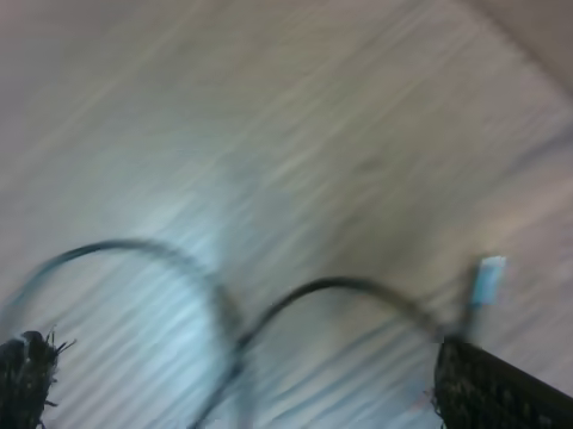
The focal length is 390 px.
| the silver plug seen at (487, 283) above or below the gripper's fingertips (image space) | above |
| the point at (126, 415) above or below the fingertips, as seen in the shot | below |
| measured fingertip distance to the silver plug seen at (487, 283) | 19.3 centimeters |
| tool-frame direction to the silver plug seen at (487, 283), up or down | down |
